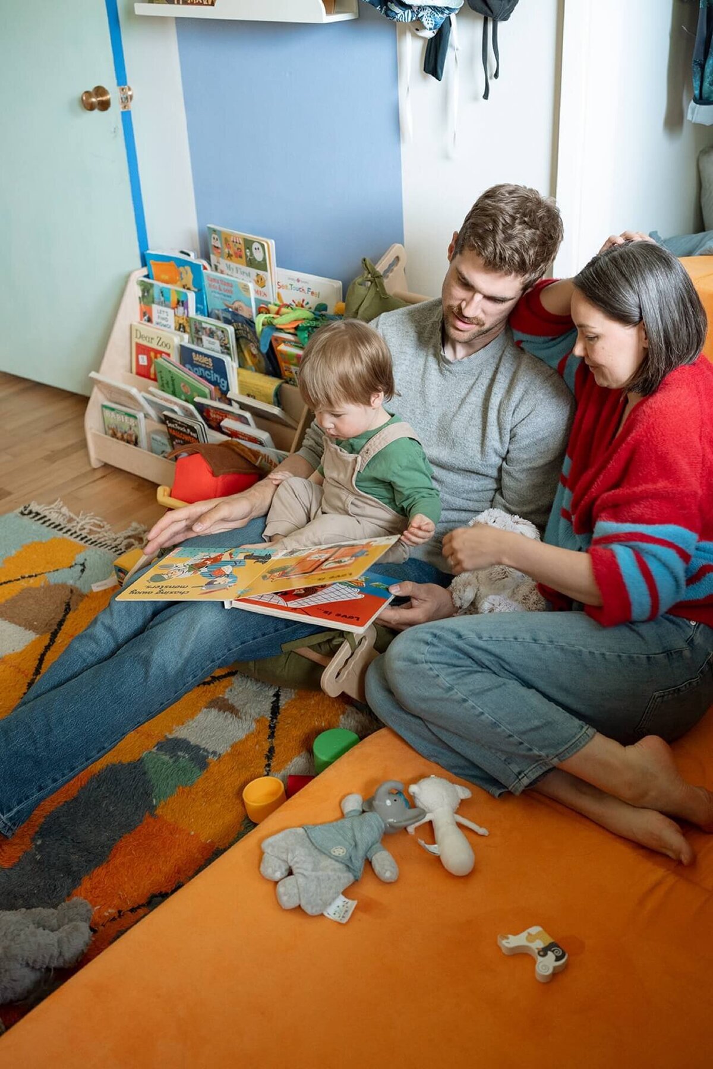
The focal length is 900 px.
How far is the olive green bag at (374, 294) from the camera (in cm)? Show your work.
Endpoints: (363, 258), (404, 306)
True size: about 14.5 cm
Size in the image = sqrt((404 - 363)^2 + (306 - 258)^2) = 63 px
Distance = focal length * true size / size in the image = 900 * 14.5 / 63 = 207.1 cm
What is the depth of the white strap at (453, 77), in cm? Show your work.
Endpoints: (455, 14), (452, 157)
True size: about 30.6 cm
Size in the image = sqrt((455 - 452)^2 + (157 - 14)^2) = 143 px
Distance = focal length * true size / size in the image = 900 * 30.6 / 143 = 192.6 cm
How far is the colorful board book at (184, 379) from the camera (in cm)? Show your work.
Endpoints: (154, 370), (214, 397)
True size: about 19.0 cm
Size in the image = sqrt((214 - 154)^2 + (397 - 370)^2) = 66 px
Distance = focal length * true size / size in the image = 900 * 19.0 / 66 = 259.1 cm
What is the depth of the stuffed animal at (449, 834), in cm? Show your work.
Endpoints: (447, 780), (447, 871)
True size: about 13.1 cm
Size in the image = 871 - 780 = 91 px
Distance = focal length * true size / size in the image = 900 * 13.1 / 91 = 129.6 cm
